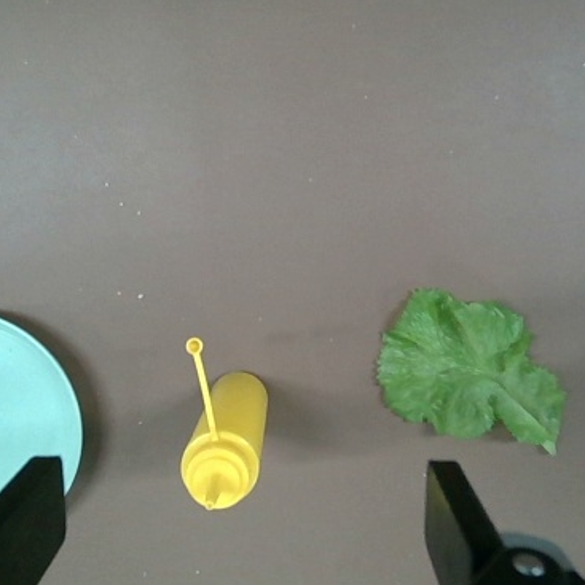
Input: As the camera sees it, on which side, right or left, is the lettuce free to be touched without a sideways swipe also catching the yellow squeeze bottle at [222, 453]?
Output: right
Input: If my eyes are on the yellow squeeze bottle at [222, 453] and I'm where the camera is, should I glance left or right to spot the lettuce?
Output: right
